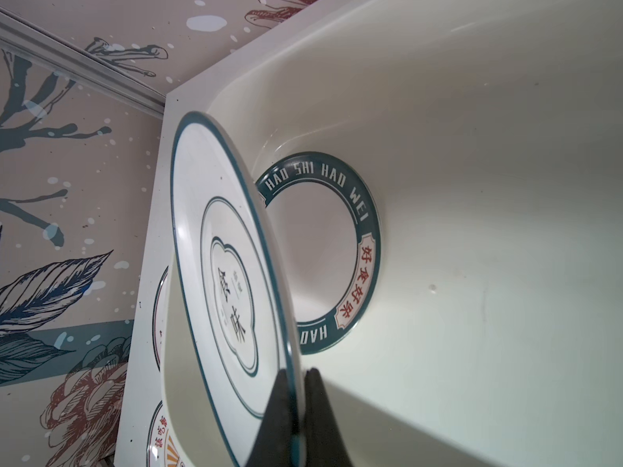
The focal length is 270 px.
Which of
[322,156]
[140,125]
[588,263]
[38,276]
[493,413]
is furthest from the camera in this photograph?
[140,125]

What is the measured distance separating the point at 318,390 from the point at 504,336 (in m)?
0.15

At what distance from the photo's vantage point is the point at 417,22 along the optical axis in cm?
16.4

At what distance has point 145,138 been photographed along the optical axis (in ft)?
1.90

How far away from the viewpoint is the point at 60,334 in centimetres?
48.1

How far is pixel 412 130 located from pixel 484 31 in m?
0.07

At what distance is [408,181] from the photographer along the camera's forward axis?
8.58 inches

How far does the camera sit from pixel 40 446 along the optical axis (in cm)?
46.6

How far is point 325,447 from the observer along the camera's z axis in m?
0.06

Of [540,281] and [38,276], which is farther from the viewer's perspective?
[38,276]

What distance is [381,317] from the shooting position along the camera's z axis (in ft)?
0.73

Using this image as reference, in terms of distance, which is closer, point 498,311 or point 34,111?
point 498,311

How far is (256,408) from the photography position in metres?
0.15

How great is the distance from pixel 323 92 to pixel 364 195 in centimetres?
9.3

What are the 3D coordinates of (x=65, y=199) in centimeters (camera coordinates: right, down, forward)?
(-46.5, -6.1, 47.7)

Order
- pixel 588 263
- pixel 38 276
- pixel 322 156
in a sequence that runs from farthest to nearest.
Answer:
1. pixel 38 276
2. pixel 322 156
3. pixel 588 263

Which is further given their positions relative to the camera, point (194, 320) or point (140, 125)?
point (140, 125)

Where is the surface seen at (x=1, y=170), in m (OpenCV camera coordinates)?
(-0.514, -0.098, 0.411)

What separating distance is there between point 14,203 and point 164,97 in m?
0.33

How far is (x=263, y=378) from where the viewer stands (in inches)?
5.30

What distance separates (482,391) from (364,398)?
0.285 feet

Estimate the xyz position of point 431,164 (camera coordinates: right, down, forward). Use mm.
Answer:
(92, -49, 208)

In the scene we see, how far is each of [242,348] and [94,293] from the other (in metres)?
0.55
